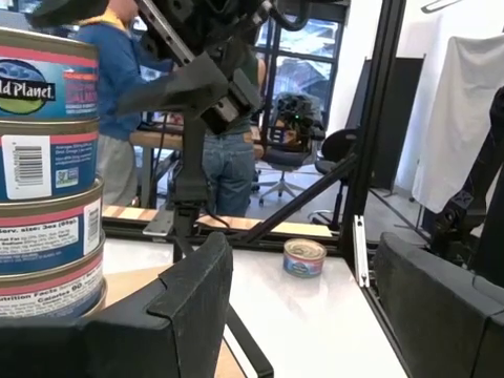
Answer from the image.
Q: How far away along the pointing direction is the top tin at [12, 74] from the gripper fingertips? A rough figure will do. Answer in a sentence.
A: For the fingertips to be even with the top tin at [12, 74], the arm must advance 7 centimetres.
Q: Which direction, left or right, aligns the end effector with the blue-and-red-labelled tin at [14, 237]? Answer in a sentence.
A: The side of the gripper that the blue-and-red-labelled tin at [14, 237] is on is the left.
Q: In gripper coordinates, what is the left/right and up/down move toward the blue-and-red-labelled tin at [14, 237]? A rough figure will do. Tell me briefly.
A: Go 15 centimetres to the left and 3 centimetres down.
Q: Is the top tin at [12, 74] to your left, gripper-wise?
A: Yes
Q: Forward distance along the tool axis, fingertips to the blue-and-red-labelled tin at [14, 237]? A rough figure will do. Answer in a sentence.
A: To be level with the blue-and-red-labelled tin at [14, 237], the gripper must still advance 6 centimetres.
